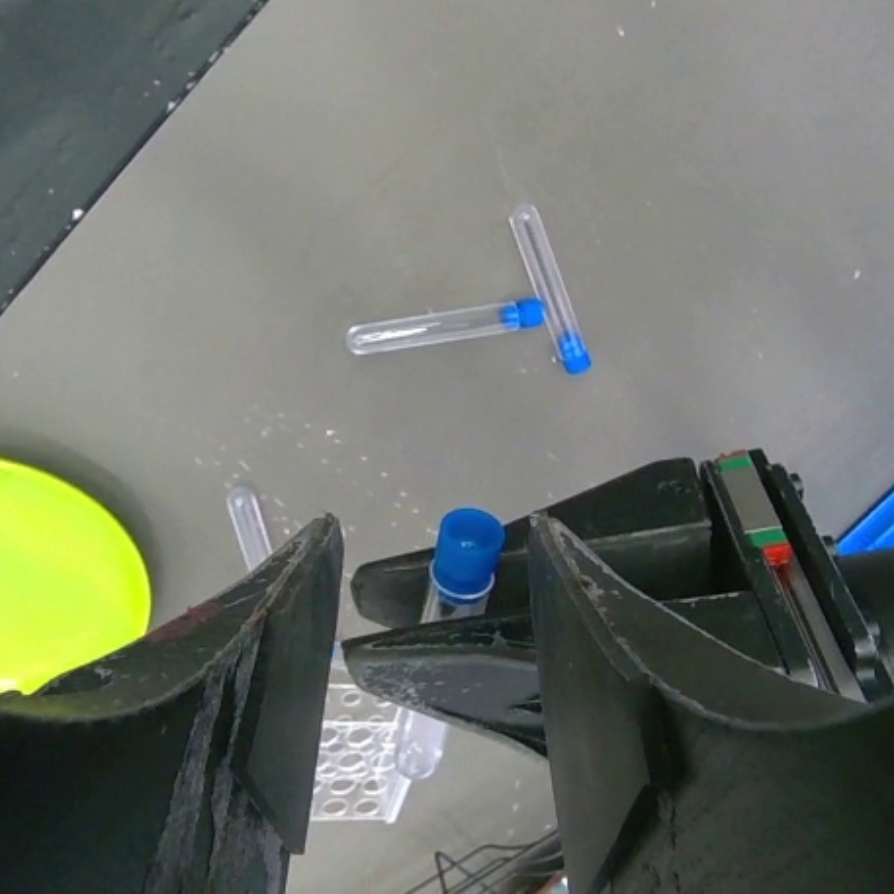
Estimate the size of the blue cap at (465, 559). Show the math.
True span ~ 1.9 cm
Opposite edges: (456, 602), (477, 510)
Apparent span = sqrt((477 - 456)**2 + (602 - 510)**2) = 94 px
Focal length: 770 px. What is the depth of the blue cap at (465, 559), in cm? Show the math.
Depth = focal length * true span / apparent span = 770 * 1.9 / 94 = 15.6 cm
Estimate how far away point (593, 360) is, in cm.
37.5
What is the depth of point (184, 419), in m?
0.332
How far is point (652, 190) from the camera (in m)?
0.341
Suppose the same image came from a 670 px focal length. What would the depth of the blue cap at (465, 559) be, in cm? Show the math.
Depth = focal length * true span / apparent span = 670 * 1.9 / 94 = 13.5 cm
